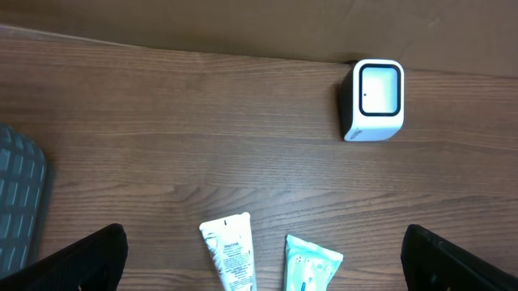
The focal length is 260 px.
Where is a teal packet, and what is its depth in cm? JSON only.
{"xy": [313, 262], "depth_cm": 38.8}
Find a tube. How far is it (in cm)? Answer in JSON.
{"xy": [225, 231], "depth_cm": 38.4}
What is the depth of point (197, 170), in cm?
43.1
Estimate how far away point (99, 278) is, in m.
0.08
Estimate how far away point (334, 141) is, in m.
0.48
